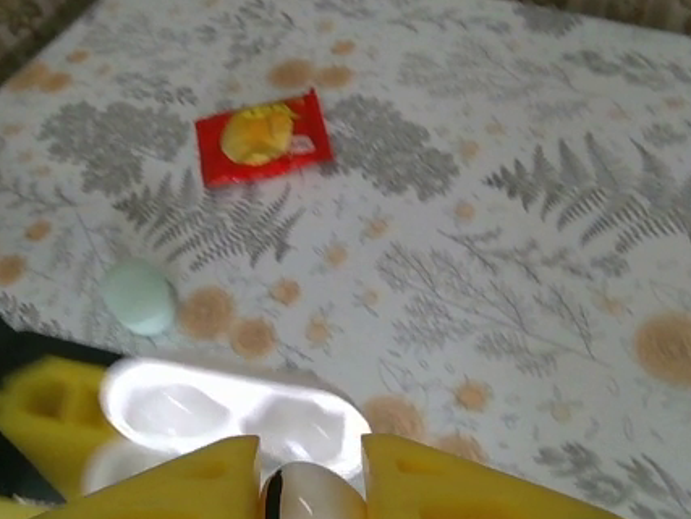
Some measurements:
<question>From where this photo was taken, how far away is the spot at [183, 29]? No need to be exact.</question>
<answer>62 cm.</answer>
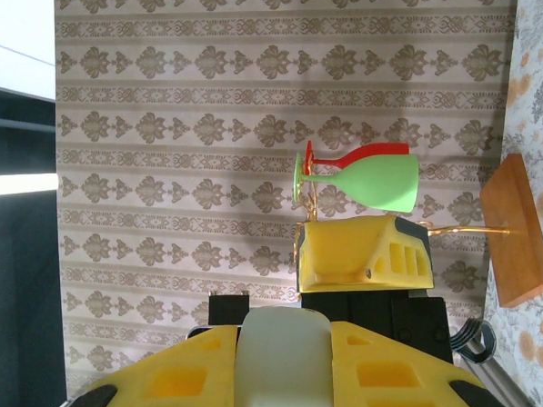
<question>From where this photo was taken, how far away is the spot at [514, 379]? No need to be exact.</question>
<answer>52 cm.</answer>
